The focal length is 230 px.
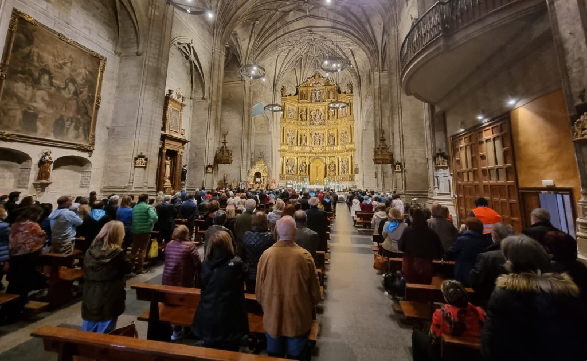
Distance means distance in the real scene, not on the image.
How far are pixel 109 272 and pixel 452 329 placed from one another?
2.83m

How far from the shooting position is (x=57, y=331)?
149 cm

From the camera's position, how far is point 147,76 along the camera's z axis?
29.6 feet

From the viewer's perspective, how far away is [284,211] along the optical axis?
13.1 feet

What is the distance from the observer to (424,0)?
7.45 metres

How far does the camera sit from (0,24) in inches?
193

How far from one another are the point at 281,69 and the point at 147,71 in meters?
18.6

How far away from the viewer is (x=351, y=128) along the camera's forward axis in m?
26.0

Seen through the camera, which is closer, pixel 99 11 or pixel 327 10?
pixel 99 11

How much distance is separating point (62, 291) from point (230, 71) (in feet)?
63.6

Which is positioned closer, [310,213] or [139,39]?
[310,213]

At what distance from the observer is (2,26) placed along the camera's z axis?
4.97 meters

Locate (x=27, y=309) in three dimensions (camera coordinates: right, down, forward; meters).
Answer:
(-3.27, 1.59, 2.78)

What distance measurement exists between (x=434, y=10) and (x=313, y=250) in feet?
21.9

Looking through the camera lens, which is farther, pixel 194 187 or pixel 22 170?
pixel 194 187

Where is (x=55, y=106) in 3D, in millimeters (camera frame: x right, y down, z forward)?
(-7672, -2382, 7273)

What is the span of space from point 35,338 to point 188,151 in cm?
1318

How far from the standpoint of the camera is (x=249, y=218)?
389cm

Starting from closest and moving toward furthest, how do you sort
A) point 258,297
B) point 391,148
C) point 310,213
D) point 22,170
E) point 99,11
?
point 258,297 → point 310,213 → point 22,170 → point 99,11 → point 391,148

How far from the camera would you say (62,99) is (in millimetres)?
7469

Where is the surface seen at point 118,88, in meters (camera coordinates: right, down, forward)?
(-7.11, -3.73, 9.17)

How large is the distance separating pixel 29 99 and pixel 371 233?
11364 mm

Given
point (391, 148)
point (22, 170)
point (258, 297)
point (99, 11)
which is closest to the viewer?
point (258, 297)
